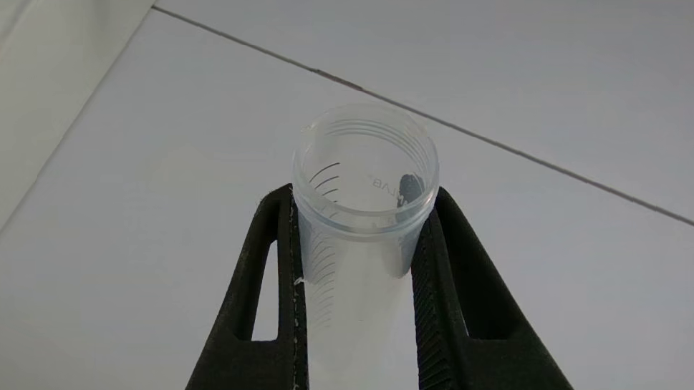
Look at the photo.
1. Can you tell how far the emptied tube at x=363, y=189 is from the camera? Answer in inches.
Roughly 7.0 inches.
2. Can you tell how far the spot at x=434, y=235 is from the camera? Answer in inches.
Roughly 5.5 inches.
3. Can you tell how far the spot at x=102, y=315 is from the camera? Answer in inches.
Roughly 11.8 inches.
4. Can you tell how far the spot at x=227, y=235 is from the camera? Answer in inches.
Roughly 13.5 inches.
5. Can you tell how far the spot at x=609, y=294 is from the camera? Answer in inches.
Roughly 15.1 inches.
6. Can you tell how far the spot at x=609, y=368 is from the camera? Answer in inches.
Roughly 14.1 inches.
